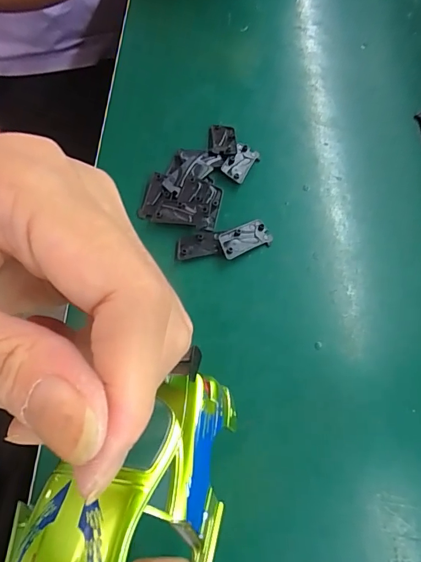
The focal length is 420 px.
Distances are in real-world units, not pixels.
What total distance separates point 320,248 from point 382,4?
0.280m

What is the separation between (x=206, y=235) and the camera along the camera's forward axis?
0.252 meters

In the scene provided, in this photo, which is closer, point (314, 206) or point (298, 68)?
point (314, 206)

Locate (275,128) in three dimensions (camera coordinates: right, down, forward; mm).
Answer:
(46, -108, 306)

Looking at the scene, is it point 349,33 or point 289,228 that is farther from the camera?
point 349,33

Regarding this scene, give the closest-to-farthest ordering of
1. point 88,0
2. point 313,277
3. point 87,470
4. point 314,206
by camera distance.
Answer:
point 87,470 < point 313,277 < point 314,206 < point 88,0

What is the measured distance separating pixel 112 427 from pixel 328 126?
0.284 metres

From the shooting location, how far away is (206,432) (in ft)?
0.411

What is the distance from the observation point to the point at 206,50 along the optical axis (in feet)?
1.781

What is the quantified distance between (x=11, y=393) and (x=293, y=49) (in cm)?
36.0

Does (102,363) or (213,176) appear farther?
(213,176)

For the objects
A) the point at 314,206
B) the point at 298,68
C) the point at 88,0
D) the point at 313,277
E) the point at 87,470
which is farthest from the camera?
the point at 88,0

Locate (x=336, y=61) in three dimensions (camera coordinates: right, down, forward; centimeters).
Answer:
(9.9, -17.2, 34.3)

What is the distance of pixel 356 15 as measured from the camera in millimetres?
385

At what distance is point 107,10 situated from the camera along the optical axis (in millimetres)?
581

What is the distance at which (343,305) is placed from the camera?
0.236m

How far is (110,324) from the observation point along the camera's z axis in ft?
0.279

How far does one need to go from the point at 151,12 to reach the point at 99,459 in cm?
55.8

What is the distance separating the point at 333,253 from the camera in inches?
9.95

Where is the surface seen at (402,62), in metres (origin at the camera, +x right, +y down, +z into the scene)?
(0.151, -0.172, 0.348)

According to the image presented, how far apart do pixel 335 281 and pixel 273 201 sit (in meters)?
0.066

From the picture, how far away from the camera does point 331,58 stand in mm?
345

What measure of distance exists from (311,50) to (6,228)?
337 millimetres
